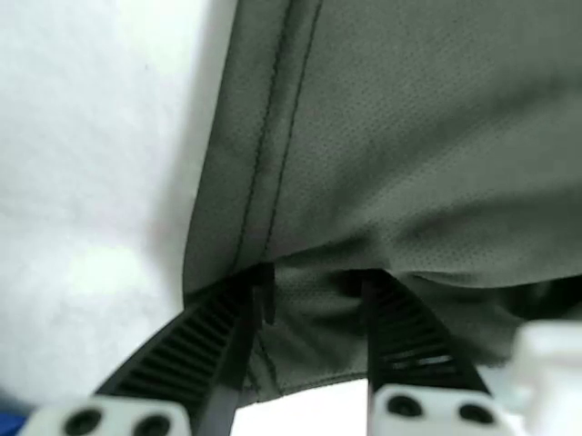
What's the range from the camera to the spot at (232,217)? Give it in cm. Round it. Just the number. 11
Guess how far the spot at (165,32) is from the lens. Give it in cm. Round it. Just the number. 12
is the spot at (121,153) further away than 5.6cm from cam Yep
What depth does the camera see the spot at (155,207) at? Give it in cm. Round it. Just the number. 14
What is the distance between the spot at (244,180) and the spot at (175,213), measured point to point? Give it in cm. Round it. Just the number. 4
